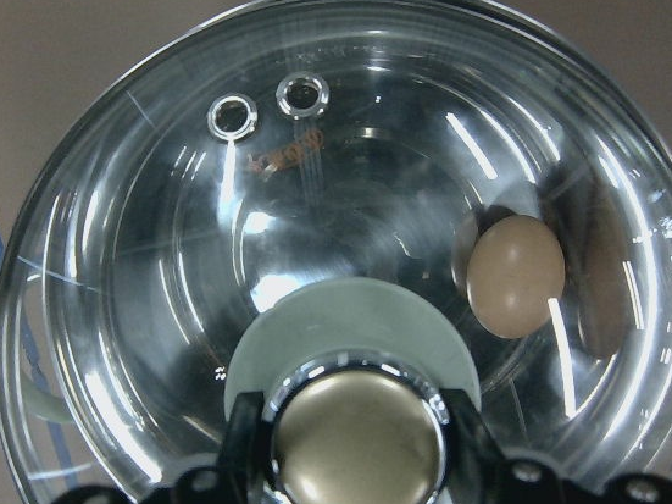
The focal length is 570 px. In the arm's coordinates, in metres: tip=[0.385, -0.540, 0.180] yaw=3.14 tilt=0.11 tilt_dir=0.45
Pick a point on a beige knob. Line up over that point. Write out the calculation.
Beige knob: at (354, 437)
Going straight down, the gripper lands at: (349, 421)
Offset right in the image: about 0.003 m
Offset up in the image: about 0.011 m, ignoring height (the point only appears below the landing spot because of the viewpoint)
Image right, in the arm's axes = (cos(yaw), sin(yaw)) = (cos(3.14), sin(3.14)) = (-1.000, 0.002)
Image up, in the arm's axes = (-sin(yaw), cos(yaw)) = (-0.002, -1.000)
Move = offset right * image right + offset up * image up = 0.003 * (-1.000, 0.002) + 0.011 * (-0.002, -1.000) = (-0.003, -0.011) m
Goal = tip + move = (0.385, -0.540) + (-0.003, -0.011) = (0.382, -0.551) m
Distance to move = sqrt((-0.003)^2 + (-0.011)^2) = 0.011 m
Lined up before the move (within 0.02 m)? 0.011 < 0.02, so yes
